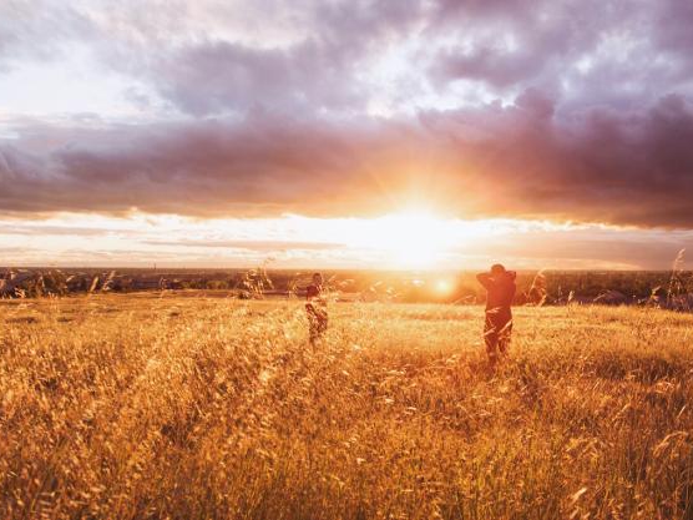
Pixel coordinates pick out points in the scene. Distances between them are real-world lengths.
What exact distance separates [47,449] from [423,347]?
29.9 feet

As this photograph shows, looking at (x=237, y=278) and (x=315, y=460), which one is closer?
(x=315, y=460)

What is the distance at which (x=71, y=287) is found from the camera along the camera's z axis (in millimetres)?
8729

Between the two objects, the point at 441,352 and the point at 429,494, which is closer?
the point at 429,494

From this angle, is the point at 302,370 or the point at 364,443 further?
the point at 302,370

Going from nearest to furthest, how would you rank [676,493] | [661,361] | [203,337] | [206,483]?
[676,493] < [206,483] < [203,337] < [661,361]

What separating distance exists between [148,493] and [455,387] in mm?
5019

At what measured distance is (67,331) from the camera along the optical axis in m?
14.3

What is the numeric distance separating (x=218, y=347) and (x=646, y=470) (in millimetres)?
5489

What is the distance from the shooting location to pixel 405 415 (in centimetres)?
604

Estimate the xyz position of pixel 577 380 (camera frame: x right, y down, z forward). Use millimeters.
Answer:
(3400, 1787, 7888)

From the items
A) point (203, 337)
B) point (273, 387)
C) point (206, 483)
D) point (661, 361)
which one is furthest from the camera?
point (661, 361)

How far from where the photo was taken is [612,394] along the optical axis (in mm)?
7995

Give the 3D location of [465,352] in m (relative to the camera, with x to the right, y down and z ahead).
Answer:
(2.60, 2.01, 11.98)

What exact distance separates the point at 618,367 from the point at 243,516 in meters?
9.03

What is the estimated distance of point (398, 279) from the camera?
9.29 m

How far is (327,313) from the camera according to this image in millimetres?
8839

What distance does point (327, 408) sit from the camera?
18.5 feet

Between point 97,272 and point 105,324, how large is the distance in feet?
32.2

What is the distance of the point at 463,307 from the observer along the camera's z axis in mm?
33625

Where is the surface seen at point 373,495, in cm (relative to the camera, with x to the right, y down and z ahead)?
(19, 160, 382)

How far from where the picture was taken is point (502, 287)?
9703 millimetres

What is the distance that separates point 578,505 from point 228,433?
3.27 metres
